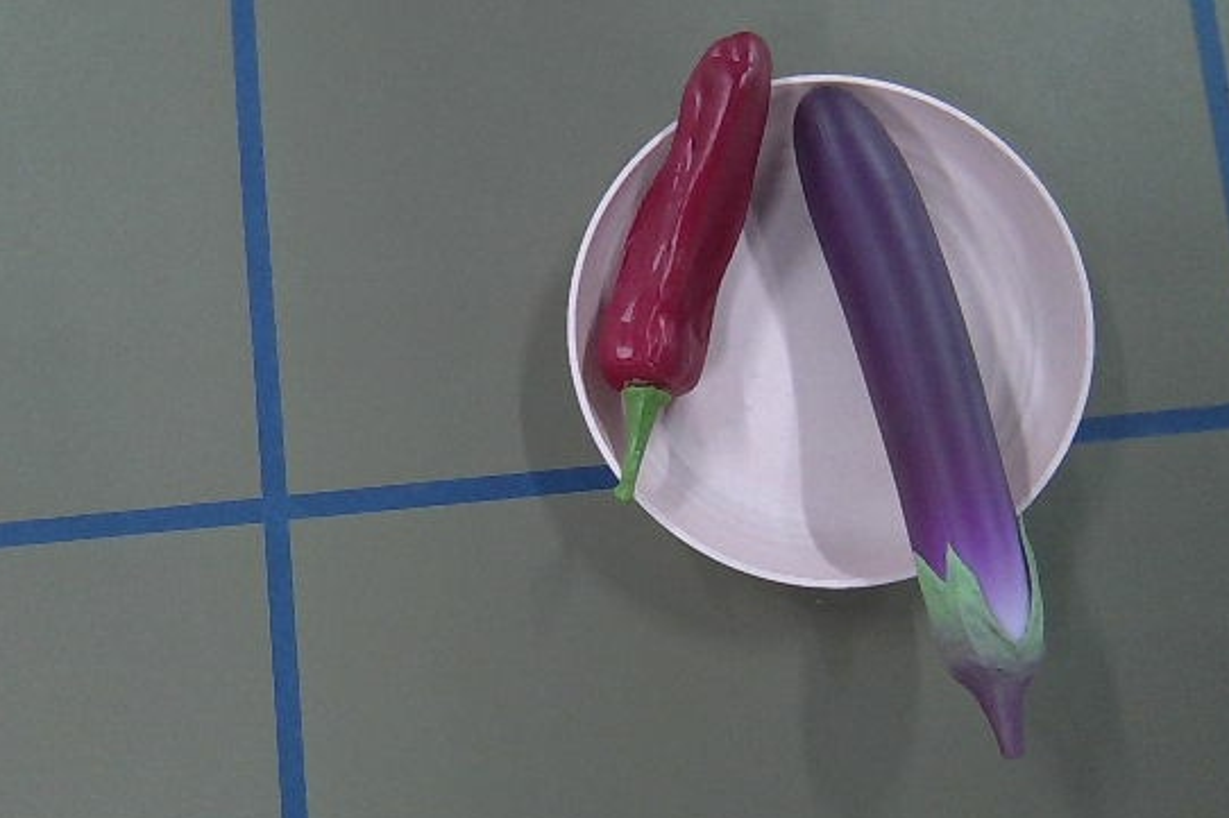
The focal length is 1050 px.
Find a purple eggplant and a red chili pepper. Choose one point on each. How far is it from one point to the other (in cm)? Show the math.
Purple eggplant: at (914, 345), depth ≈ 37.6 cm
Red chili pepper: at (681, 223), depth ≈ 38.6 cm
Offset in the image plane ≈ 9.5 cm
Depth offset = 38.6 - 37.6 = 1.0 cm
Distance = √(offset in the image plane² + depth offset²) = √(9.5² + 1.0²) = 9.6 cm
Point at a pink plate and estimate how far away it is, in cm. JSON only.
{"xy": [792, 458], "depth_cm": 41.6}
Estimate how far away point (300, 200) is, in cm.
43.4
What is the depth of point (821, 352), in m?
0.420
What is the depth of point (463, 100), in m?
0.436
